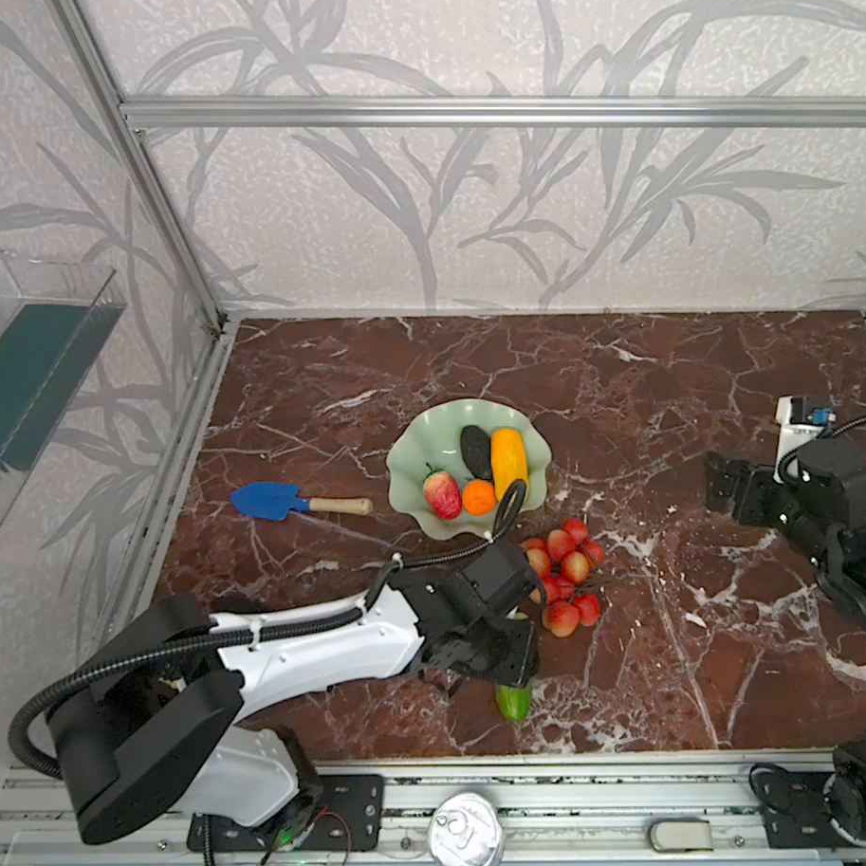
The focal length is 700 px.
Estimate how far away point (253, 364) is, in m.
1.17
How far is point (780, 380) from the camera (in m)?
1.15
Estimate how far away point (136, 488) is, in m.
1.05
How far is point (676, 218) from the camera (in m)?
1.14
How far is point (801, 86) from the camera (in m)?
0.97
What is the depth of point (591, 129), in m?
1.02
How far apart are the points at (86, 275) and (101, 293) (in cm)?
17.8
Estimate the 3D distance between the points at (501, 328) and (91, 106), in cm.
67.3
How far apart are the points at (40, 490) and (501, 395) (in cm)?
62.8
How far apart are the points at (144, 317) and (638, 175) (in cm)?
79.0
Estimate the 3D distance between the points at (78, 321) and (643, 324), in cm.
85.0
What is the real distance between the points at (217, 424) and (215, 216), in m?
0.33
